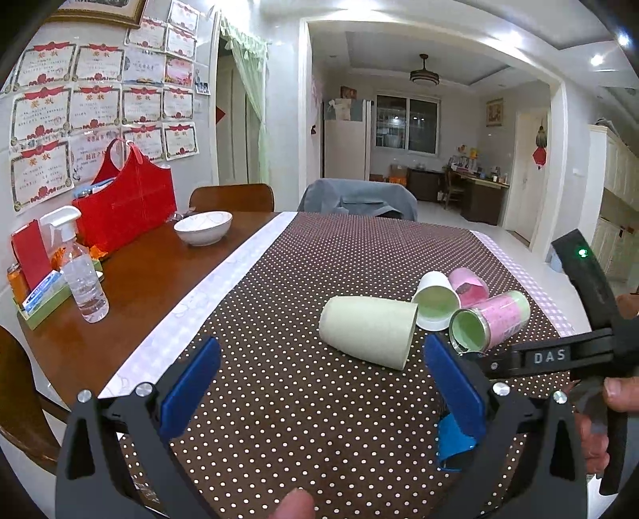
[request] Looking at the picture, what's the actual width of the white cup @ column 374, row 330 in m?
[reply] around 0.070 m
[request] how far is it the white bowl @ column 209, row 233 to the red bag @ column 138, row 201
Use m.
[reply] around 0.383 m
[request] The white bowl @ column 209, row 233 and the white cup @ column 374, row 330: which one is nearer to the camera?
[reply] the white cup
